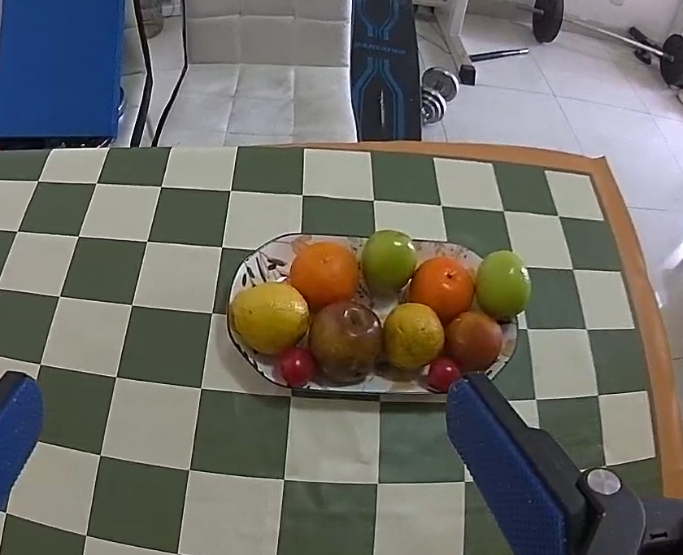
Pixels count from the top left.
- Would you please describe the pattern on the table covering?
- It has a checkered pattern of dark green and pale cream squares.
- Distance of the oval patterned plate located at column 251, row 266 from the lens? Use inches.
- Approx. 18.4in.
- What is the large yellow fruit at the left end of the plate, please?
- It looks like a lemon.
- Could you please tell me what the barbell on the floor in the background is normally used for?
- It is normally used for lifting weights as exercise.
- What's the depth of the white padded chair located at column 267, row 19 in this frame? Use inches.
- Approx. 40.5in.
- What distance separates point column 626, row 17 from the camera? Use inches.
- Approx. 86.0in.
